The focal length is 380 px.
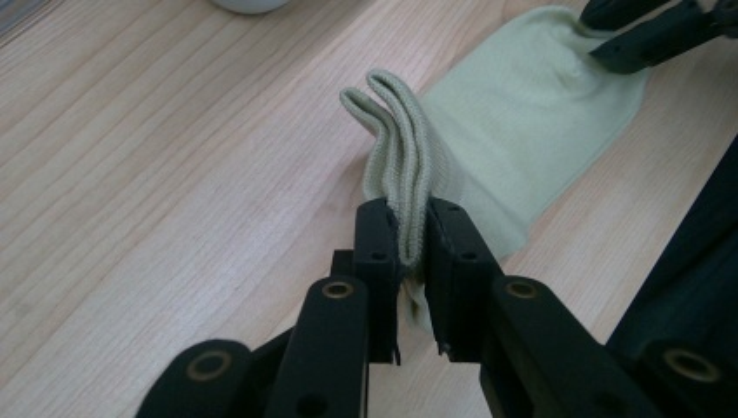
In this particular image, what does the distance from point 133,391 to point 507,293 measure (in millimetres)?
151

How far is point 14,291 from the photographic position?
0.148 metres

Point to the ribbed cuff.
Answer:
(401, 131)

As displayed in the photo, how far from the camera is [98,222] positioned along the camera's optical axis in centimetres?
15.6

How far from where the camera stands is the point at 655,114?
0.195 m

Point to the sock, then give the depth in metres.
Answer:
[531, 112], 0.180 metres

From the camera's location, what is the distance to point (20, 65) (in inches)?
6.43

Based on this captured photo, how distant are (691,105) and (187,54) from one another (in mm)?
257

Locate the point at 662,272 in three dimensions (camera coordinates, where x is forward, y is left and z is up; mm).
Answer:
(246, -193, -42)

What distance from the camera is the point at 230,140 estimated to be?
168mm

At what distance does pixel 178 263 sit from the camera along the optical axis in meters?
0.156

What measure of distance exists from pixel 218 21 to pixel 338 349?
17.6 centimetres

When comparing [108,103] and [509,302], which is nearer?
[509,302]

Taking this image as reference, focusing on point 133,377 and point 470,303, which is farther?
point 133,377

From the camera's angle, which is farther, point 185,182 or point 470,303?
point 185,182

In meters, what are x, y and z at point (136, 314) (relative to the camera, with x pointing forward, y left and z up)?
(0.151, 0.094, -0.042)

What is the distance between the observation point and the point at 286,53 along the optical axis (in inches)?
7.03

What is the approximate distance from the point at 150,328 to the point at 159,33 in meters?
0.131

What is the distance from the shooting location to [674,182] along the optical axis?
0.620 ft
